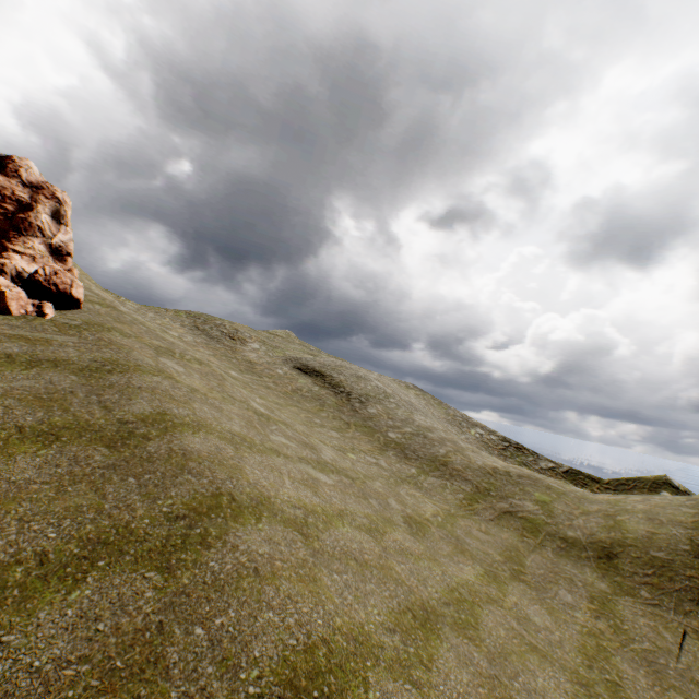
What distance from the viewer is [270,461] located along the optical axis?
10359mm

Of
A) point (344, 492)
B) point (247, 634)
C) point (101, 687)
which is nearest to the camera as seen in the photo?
point (101, 687)

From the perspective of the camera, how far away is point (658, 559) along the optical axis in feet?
47.9

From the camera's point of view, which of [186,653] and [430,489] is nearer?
[186,653]

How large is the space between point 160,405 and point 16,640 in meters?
5.68

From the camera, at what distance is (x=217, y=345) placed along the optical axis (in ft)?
107

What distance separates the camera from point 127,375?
32.8 ft

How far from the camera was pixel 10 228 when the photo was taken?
13602mm

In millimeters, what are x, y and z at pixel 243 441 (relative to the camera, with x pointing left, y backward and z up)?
(3166, -10391, -2744)

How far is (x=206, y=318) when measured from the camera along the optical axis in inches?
1684

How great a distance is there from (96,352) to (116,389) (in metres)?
2.32

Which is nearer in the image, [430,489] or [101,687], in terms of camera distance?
[101,687]

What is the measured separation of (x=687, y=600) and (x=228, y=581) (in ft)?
55.5

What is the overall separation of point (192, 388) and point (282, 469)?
4.31 m

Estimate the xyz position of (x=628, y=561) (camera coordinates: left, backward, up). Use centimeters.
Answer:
(-1171, -1467, -892)

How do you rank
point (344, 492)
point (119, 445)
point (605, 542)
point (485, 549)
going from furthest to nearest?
point (605, 542)
point (485, 549)
point (344, 492)
point (119, 445)

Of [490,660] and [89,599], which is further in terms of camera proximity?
[490,660]

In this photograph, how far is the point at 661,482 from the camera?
114ft

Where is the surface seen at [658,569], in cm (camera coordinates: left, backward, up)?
(-1250, -1416, -891)

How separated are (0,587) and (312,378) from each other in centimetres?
2817

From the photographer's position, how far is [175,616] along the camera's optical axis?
4801 mm

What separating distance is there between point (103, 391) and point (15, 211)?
11.3 meters

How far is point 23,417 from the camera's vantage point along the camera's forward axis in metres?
7.15
